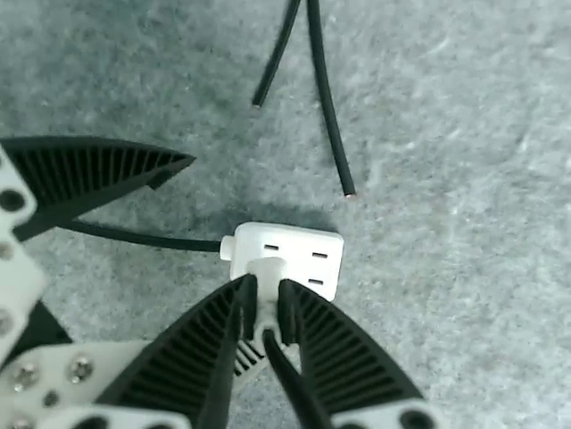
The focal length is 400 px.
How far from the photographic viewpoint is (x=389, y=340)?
193 millimetres

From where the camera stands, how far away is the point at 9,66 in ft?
0.661

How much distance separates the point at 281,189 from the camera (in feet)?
0.635

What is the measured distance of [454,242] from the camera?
18.6 centimetres

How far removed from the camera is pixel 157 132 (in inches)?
7.74

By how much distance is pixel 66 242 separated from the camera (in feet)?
0.678

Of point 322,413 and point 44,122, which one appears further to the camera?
point 44,122

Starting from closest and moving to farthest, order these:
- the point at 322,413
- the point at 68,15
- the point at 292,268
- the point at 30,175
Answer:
the point at 322,413 < the point at 30,175 < the point at 292,268 < the point at 68,15

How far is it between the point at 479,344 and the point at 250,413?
116 millimetres

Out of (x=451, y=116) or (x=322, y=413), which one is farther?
(x=451, y=116)

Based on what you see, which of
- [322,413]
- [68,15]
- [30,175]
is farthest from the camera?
[68,15]

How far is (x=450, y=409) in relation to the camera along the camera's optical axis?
19.1cm

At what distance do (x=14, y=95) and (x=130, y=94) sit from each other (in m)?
0.062

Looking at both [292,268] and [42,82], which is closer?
[292,268]

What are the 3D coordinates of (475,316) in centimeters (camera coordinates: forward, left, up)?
(18.7, -8.4, -4.7)

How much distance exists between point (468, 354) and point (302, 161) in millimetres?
120

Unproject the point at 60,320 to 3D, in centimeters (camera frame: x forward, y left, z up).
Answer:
(20.9, 12.2, -5.4)

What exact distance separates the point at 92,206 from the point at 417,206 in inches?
5.30

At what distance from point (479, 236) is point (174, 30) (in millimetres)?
173

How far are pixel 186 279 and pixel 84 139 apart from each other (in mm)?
96

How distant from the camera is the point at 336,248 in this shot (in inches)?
6.93

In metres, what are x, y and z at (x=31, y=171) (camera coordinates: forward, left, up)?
(0.109, 0.071, 0.012)

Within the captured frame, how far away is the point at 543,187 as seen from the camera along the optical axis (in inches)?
7.15
